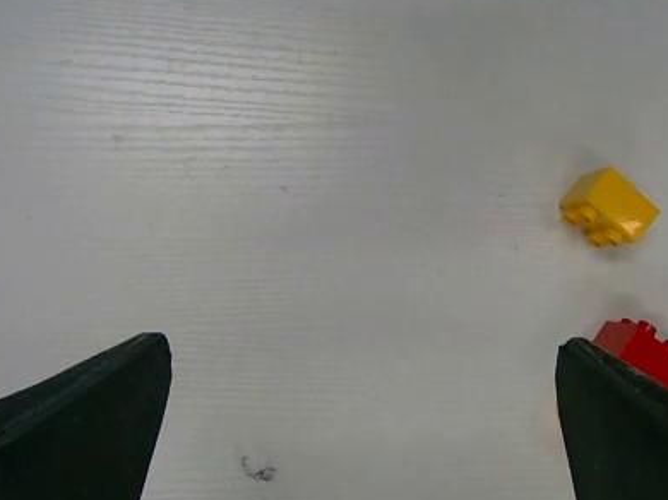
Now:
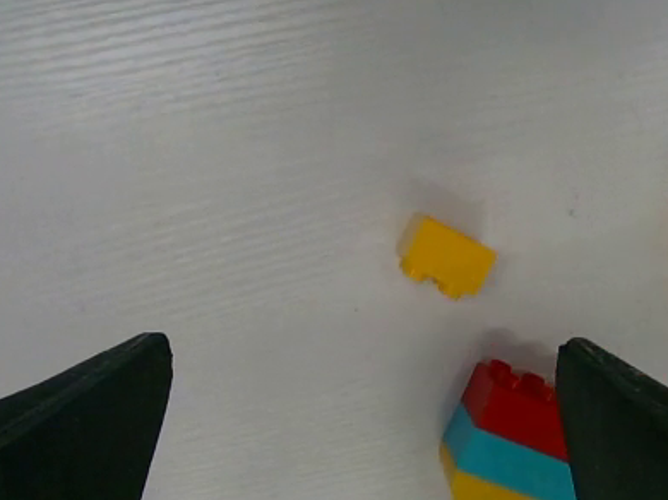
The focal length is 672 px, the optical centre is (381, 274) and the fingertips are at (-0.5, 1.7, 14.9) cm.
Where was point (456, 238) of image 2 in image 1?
[631, 190]
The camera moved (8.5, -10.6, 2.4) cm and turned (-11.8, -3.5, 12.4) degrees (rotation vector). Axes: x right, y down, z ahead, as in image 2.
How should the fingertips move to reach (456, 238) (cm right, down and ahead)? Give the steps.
Match in image 1: (631, 190)
Lens distortion: small
With the camera's turn undone = (631, 190) rotated by (11.8, 3.5, -12.4) degrees = (653, -22)
Parallax in y = -22 - 238 = -260 px
Pixels from centre = -22 - 274 = -296 px
Depth = (focal length × move down - pixels from centre × move ahead) / parallax = (672 × (-10.6) - (-296) × 2.4) / (-260) = (-7123.2 - (-710.4)) / (-260) = -6412.8 / (-260) = 24.7 cm
Right of the camera = (x - centre x) × depth / focal length = (456 - 381) × 24.7 / 672 = 2.8 cm
Down from the camera = (y - centre y) × depth / focal length = (238 - 274) × 24.7 / 672 = -1.3 cm
Offset = (right, down, depth) - fingertips = (2.8, -1.3, 24.7) - (-0.5, 1.7, 14.9) = (3.3, -3.0, 9.8) cm
Would closing now pinch that exact spot? no
